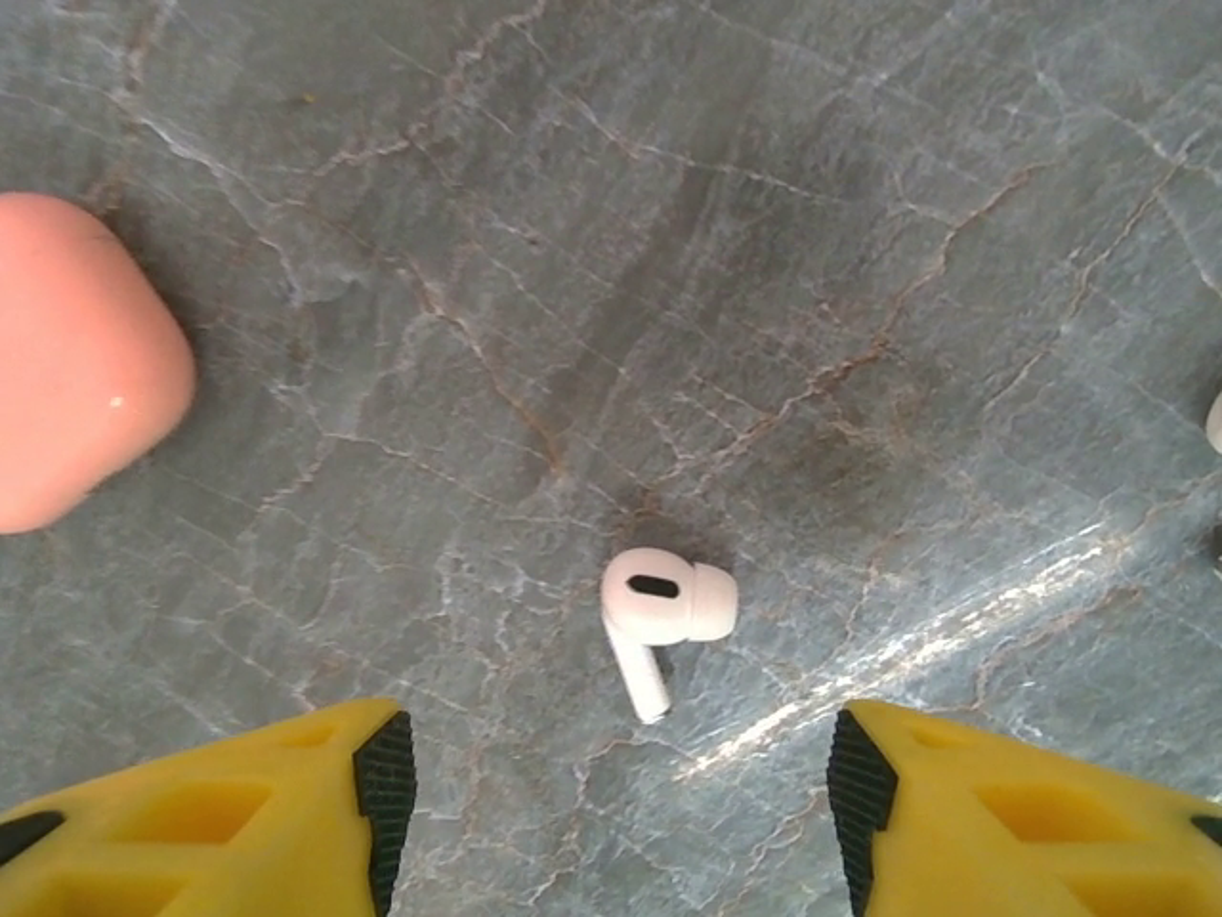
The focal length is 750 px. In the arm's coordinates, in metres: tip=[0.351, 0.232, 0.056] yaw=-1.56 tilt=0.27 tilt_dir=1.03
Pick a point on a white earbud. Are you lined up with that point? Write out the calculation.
White earbud: pixel (659, 608)
Spot straight below the gripper: (658, 631)
Offset right in the image ≈ 0.000 m
Offset up in the image ≈ 0.004 m
Image right, in the arm's axes = (cos(yaw), sin(yaw)) = (cos(-1.56), sin(-1.56)) = (0.011, -1.000)
Image up, in the arm's axes = (-sin(yaw), cos(yaw)) = (1.000, 0.011)
Move = offset right × image right + offset up × image up = 0.000 × (0.011, -1.000) + 0.004 × (1.000, 0.011) = (0.004, 0.000) m
New position = tip + move = (0.351, 0.232) + (0.004, 0.000) = (0.355, 0.232) m
Length of the move = √(0.004² + 0.000²) = 0.004 m
Lined up (within 0.02 m)? 0.004 < 0.02, so yes
